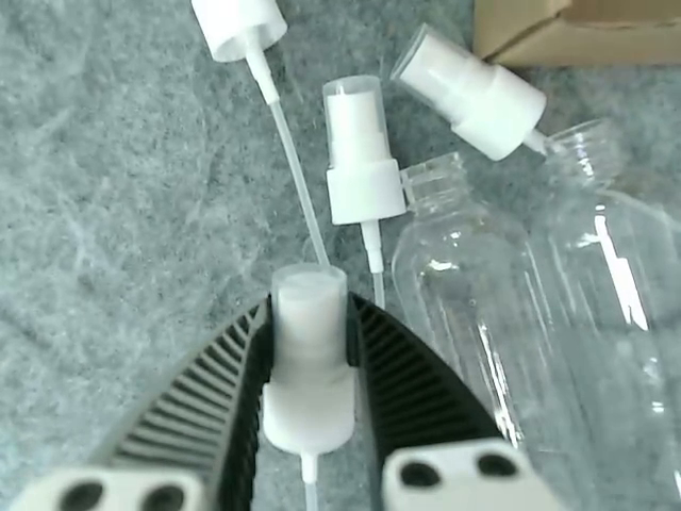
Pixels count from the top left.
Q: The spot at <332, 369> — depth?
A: Approx. 130mm.
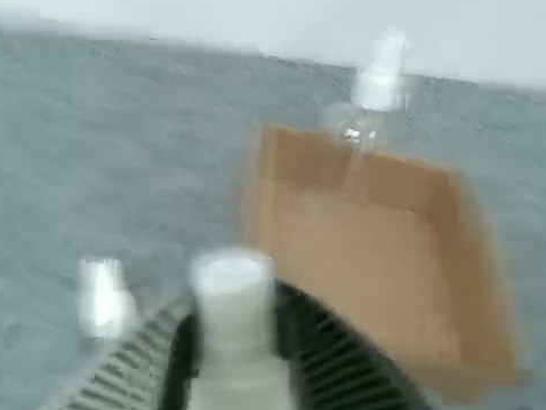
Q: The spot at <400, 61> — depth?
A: Approx. 279mm.
